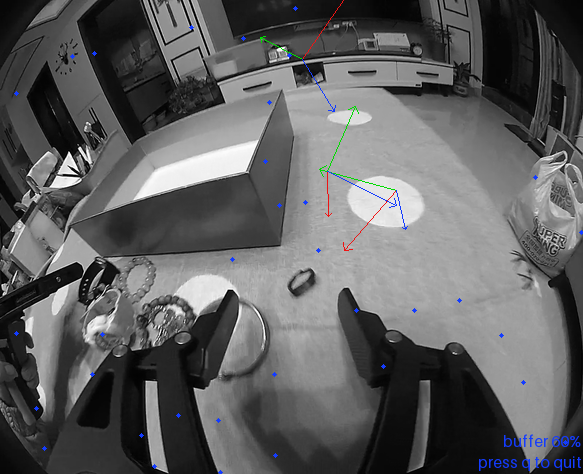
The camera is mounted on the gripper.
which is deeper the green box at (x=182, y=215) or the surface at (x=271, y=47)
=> The surface at (x=271, y=47)
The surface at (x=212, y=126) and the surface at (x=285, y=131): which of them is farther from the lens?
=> The surface at (x=212, y=126)
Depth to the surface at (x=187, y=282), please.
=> 7.2 inches
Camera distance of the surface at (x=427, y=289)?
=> 5.2 inches
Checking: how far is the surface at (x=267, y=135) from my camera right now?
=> 6.6 inches
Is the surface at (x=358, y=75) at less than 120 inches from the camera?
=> Yes
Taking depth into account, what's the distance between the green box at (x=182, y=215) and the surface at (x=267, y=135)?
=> 3.7 inches
